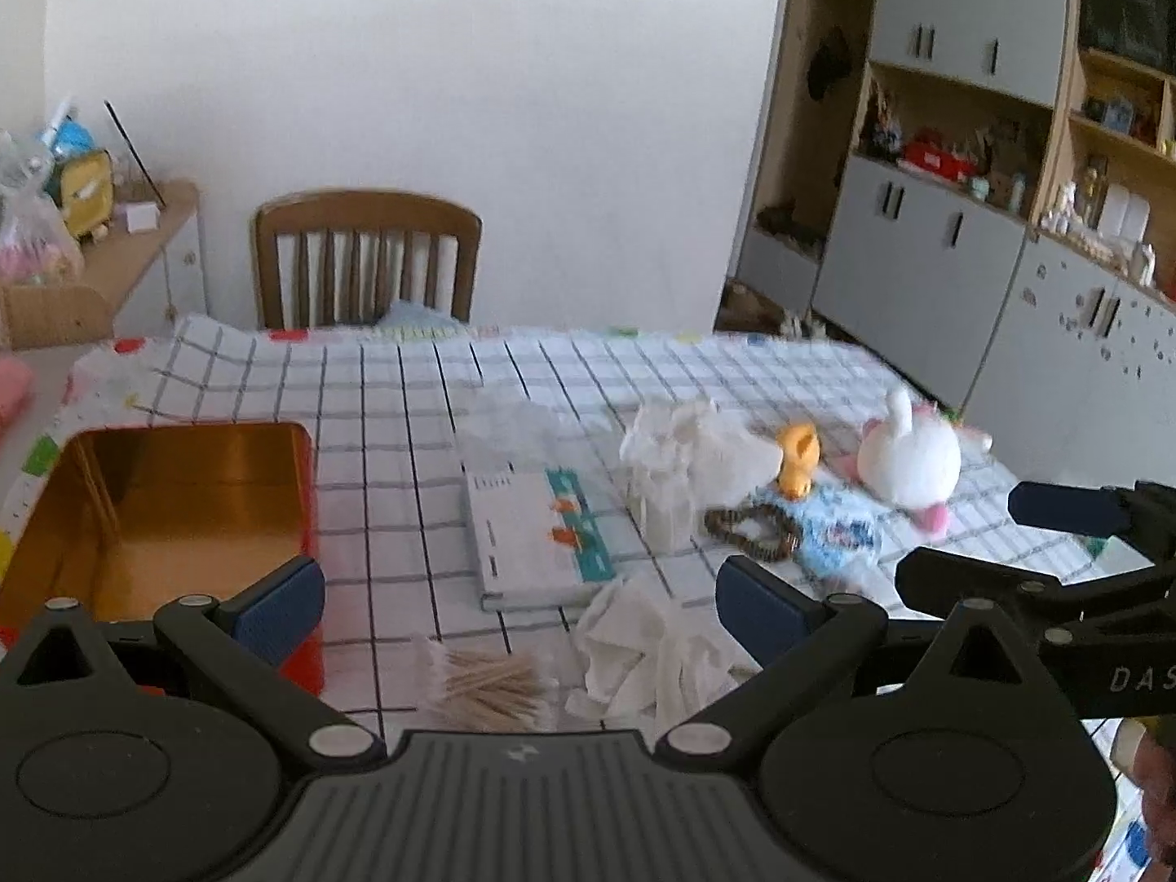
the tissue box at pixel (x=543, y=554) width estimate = 3.3 in
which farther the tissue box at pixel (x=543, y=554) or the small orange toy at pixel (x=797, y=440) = the small orange toy
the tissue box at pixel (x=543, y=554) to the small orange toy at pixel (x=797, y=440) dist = 11.3 in
